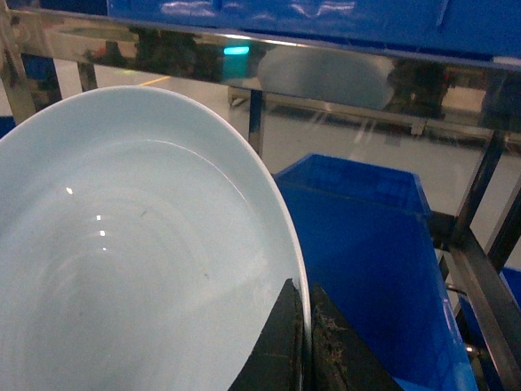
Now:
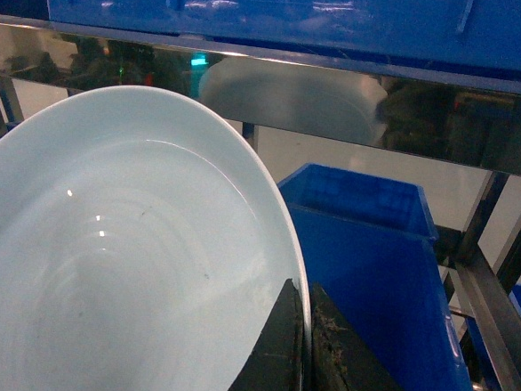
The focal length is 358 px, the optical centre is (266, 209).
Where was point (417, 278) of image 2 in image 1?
[412, 247]
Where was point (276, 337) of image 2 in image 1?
on the gripper
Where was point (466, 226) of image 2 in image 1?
[458, 212]
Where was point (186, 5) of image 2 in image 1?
[225, 5]
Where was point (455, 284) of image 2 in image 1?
[449, 265]
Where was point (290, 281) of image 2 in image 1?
on the gripper
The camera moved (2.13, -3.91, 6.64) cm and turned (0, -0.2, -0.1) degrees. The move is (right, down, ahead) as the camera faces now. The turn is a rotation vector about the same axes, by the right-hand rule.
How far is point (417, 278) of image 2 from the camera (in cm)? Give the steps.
Same point in image 1: (412, 247)
Lens distortion: small
Corrected for the turn = (412, 247) rotated by (0, 0.2, 0.1) degrees = (413, 247)
Parallax in y = 247 - 278 = -31 px
Pixels from centre = 247 - 209 = 38 px
Depth = (focal length * move down - pixels from centre * move ahead) / parallax = (358 * (-3.91) - 38 * 6.64) / (-31) = (-1399.78 - 252.32) / (-31) = -1652.1 / (-31) = 53.3 cm
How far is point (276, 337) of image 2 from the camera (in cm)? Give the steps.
Same point in image 1: it moves with the camera, so can't triangulate
Depth ≈ 7.5 cm
